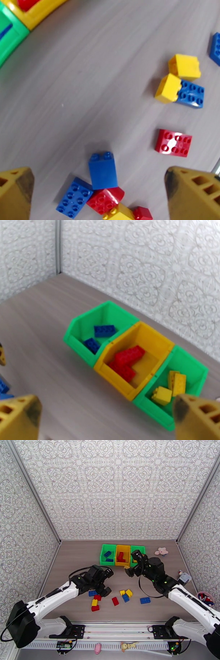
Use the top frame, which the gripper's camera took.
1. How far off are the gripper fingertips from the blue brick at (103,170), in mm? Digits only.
84
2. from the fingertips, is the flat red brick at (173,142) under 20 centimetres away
yes
